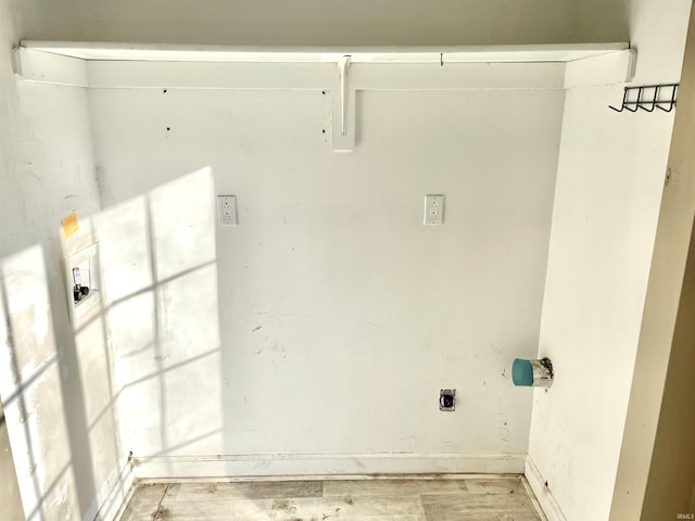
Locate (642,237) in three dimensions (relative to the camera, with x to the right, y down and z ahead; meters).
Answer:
(0.81, -0.06, 1.39)

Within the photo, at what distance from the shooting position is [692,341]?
3.93 feet

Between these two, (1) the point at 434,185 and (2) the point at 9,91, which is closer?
(2) the point at 9,91

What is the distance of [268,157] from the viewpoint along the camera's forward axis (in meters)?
1.93

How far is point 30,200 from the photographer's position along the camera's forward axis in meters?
1.48

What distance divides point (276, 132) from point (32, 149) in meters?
0.80

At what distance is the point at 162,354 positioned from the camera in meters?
2.13

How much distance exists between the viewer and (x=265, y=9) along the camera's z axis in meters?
1.79

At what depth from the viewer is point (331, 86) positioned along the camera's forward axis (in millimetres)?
1854

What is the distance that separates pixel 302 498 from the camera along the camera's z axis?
2.18 meters

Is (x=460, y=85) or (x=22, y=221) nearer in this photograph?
(x=22, y=221)

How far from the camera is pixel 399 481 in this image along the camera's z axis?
226 centimetres

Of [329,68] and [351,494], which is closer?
[329,68]

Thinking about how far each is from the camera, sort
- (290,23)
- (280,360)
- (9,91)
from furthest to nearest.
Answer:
(280,360) > (290,23) > (9,91)

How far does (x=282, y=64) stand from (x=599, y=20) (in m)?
1.07

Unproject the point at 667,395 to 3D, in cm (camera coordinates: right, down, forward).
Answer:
(79, 33, 125)

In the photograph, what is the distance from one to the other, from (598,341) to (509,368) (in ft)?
1.88

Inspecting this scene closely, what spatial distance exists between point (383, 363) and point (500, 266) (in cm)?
63

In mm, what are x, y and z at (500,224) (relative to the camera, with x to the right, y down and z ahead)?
(604, -144, 2006)

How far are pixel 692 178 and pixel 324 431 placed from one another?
1.69 meters

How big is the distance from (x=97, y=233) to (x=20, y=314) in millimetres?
590

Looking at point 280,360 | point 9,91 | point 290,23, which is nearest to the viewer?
point 9,91

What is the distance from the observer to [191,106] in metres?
1.88
